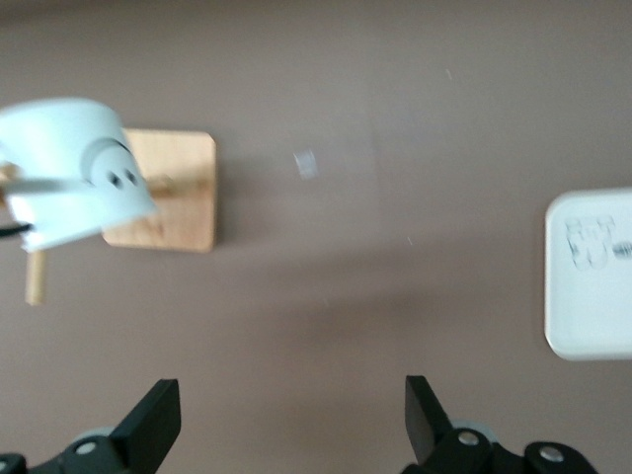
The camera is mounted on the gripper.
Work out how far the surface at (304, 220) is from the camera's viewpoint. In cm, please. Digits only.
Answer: 52.8
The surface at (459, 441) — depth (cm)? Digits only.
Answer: 10.3
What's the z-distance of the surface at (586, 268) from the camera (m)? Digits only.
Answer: 0.505
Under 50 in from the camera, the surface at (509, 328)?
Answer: Yep.
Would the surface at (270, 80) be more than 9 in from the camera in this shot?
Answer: Yep.
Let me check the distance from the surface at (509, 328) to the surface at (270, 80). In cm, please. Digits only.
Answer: 46.8
